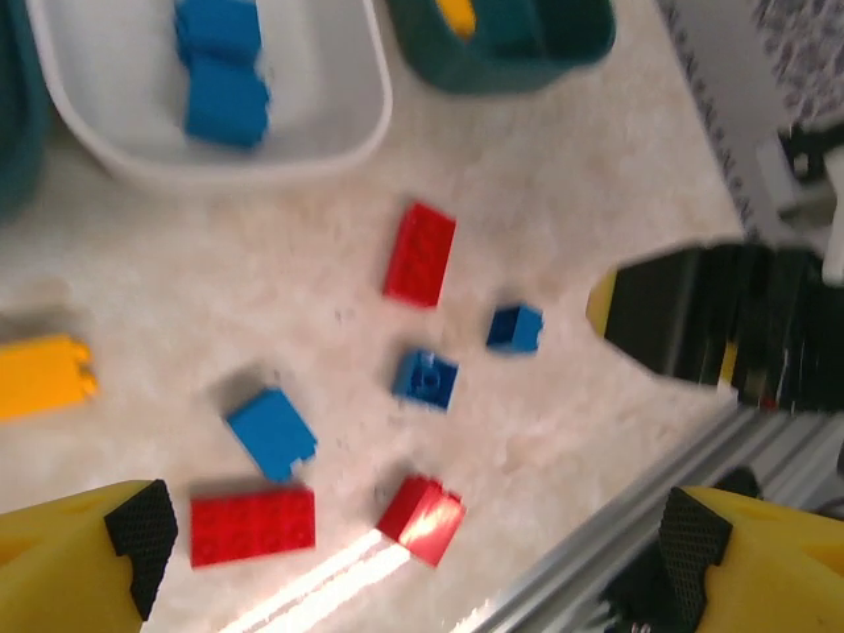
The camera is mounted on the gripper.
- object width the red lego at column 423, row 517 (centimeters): 4.2
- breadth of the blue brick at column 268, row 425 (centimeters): 3.0
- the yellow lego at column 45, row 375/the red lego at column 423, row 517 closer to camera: yellow lego
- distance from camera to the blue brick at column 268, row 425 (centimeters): 26.9
